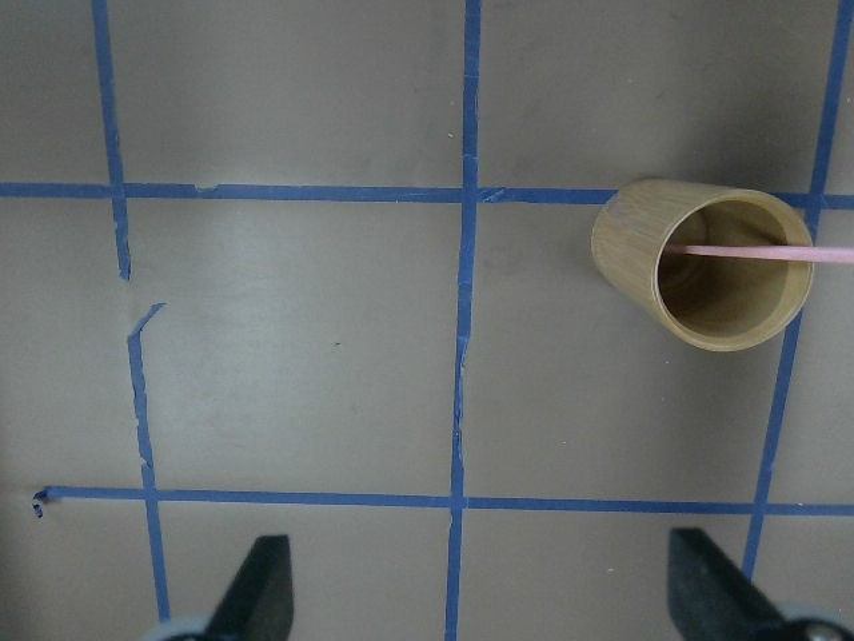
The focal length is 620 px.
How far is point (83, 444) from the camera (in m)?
0.486
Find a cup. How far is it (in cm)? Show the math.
Position in the image: (718, 303)
Endpoints: (592, 252), (810, 280)
Size in the image = sqrt((810 - 592)^2 + (280 - 252)^2) = 220 px
True size ≈ 13.6 cm
Depth = focal length * true size / size in the image = 620 * 13.6 / 220 = 38.3 cm
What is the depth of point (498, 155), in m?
0.421
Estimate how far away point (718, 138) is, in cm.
41.4
